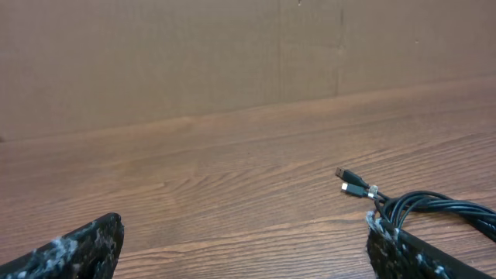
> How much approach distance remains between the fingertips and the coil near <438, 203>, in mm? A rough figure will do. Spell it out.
One hundred fifty-eight millimetres
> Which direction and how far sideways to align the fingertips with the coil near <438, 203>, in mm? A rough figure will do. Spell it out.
Right: two hundred twenty-two millimetres
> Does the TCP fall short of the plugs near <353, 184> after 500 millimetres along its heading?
No
